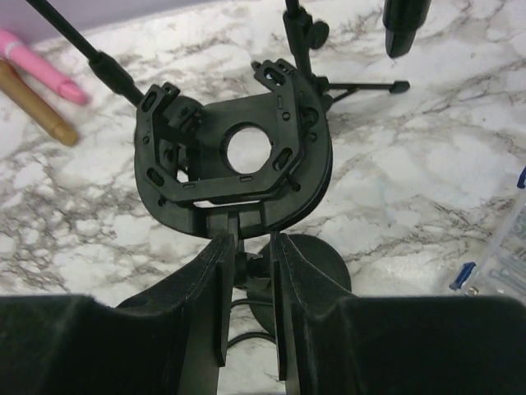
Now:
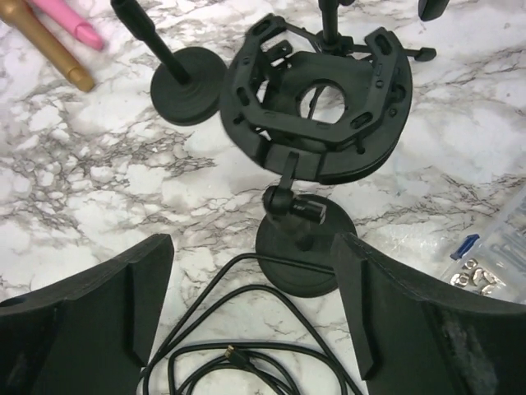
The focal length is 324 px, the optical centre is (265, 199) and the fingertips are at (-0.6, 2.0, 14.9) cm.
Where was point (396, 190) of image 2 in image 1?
[386, 222]
